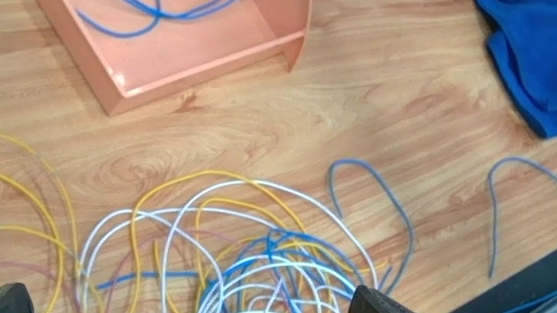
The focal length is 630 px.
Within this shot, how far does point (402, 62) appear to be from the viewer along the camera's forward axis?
0.578m

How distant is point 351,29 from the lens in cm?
55.7

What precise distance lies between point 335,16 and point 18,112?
29.4 cm

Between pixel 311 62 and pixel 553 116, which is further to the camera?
pixel 553 116

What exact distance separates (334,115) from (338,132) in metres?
0.014

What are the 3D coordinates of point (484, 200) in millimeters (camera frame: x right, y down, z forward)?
(172, 39, 563)

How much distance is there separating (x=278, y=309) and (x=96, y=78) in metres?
0.181

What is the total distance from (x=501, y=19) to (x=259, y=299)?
1.389 ft

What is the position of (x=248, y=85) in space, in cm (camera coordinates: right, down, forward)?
(-2.3, -5.0, 46.3)

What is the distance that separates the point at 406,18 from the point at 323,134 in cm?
18.3

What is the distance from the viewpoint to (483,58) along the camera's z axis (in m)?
0.656

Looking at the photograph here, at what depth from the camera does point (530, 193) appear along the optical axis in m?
0.605

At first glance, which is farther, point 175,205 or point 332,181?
point 332,181

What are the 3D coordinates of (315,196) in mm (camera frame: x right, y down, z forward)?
(25, 29, 454)

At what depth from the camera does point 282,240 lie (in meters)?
0.405

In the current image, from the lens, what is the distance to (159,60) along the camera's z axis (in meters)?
0.421

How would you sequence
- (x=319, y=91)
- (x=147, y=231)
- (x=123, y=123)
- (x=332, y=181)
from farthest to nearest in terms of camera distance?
(x=319, y=91), (x=332, y=181), (x=123, y=123), (x=147, y=231)

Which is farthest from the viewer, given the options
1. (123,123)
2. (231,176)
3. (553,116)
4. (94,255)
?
(553,116)

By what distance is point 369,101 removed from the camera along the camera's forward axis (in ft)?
1.744

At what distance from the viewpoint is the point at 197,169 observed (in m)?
0.406

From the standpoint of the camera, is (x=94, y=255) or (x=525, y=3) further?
(x=525, y=3)

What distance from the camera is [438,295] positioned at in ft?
1.581

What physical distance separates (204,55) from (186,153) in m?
0.079
